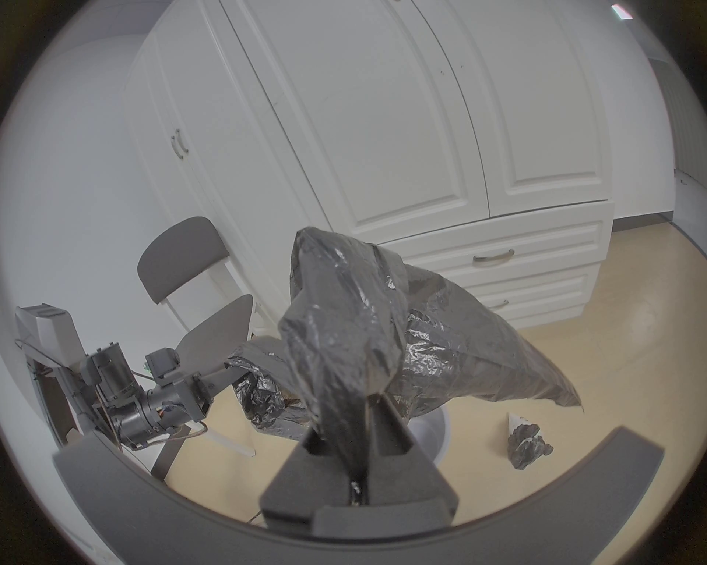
Prompt: Tell me the distance between the spot at <426, 185> and the spot at <344, 113>. I need it in centimetres. Format: JSON
Response: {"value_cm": 24.4}

Prompt: What is the depth value of the spot at <437, 190>, in centimetres? Format: JSON
Response: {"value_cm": 38.2}

Prompt: How far away from the viewer does the spot at <509, 152> sit, in centimetres? Format: JSON
Response: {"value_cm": 27.9}

Prompt: Guess how far the spot at <289, 149> is from the lens. I need it in centimetres. Format: JSON
Response: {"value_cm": 40.0}

Prompt: Can you tell how far the spot at <344, 113> is from the camera, in centimetres? Format: JSON
Response: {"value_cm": 32.8}

Prompt: What's the difference between how far the spot at <269, 226> is and how far the spot at <259, 138> is from the camera, in centimetres? Format: JSON
Response: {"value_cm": 16.4}

